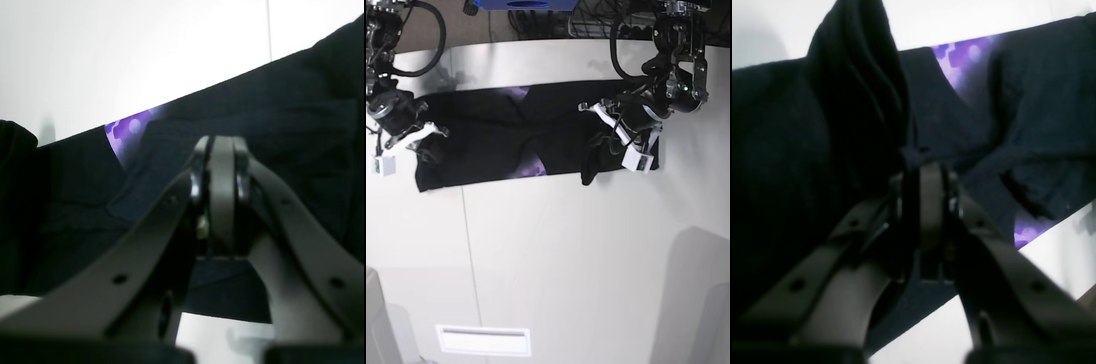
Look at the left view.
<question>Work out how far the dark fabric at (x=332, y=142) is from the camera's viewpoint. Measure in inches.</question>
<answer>6.0in</answer>
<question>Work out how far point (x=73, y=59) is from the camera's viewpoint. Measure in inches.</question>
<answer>13.2in</answer>
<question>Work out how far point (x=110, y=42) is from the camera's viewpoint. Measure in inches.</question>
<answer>11.8in</answer>
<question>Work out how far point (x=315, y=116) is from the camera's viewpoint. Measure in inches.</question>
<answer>6.2in</answer>
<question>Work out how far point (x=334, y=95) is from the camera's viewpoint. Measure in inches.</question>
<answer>6.1in</answer>
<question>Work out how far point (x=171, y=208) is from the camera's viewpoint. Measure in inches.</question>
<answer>3.3in</answer>
